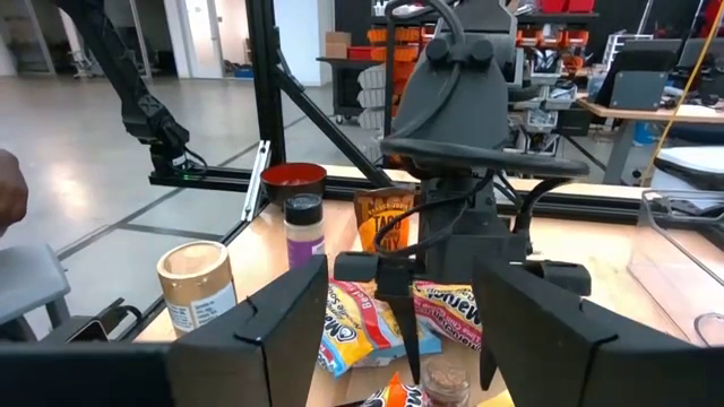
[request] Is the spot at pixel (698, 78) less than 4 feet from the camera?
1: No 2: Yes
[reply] 1
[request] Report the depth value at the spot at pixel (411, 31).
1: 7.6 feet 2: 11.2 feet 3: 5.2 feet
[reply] 1
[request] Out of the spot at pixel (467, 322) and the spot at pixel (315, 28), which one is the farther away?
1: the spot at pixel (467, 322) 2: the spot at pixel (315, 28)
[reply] 2
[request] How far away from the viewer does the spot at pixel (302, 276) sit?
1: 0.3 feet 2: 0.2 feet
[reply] 1
